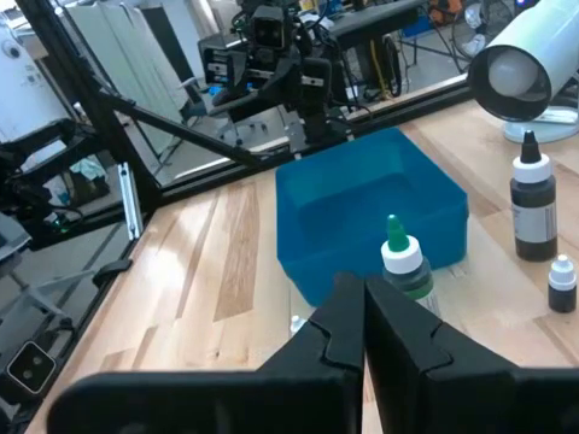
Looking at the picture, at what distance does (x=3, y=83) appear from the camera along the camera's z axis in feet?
8.383

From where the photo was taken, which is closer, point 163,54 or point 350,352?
point 350,352

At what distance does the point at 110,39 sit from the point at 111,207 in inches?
124.44

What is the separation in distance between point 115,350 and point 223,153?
41.6 cm

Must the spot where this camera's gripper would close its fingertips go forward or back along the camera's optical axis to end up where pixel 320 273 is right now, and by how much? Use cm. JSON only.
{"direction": "forward", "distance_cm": 24.7}

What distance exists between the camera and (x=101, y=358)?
45.3cm

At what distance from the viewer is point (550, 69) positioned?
1.368 ft

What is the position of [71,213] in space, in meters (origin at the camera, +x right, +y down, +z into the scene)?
(-0.468, -0.006, 0.883)

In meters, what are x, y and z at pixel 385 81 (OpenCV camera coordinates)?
(0.532, -0.748, 2.111)

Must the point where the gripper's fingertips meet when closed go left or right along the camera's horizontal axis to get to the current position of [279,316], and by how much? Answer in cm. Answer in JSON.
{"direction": "left", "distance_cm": 3.0}

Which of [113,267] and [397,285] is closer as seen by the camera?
[397,285]

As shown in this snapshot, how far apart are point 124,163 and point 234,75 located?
33.6cm

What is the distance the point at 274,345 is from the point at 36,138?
2.390ft

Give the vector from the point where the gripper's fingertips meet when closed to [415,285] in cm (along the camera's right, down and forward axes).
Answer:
(6.8, 2.9, 15.9)

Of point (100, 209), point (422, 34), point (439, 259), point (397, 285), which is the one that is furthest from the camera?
point (422, 34)

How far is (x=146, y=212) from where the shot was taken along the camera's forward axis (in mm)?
807

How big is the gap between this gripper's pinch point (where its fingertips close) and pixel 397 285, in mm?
174

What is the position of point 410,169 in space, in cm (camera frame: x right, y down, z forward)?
(16.7, -6.5, 52.2)

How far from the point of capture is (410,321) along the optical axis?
0.238ft

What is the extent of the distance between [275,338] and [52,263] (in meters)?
3.082

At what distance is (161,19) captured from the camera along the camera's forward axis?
3.565 metres

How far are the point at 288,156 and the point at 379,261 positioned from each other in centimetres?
46.1

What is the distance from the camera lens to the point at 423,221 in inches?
13.05

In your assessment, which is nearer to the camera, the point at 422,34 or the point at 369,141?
the point at 369,141

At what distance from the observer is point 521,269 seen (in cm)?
33.2

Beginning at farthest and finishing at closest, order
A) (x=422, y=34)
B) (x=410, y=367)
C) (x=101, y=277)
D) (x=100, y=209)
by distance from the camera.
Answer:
1. (x=422, y=34)
2. (x=100, y=209)
3. (x=101, y=277)
4. (x=410, y=367)

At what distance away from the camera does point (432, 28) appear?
3.515 m
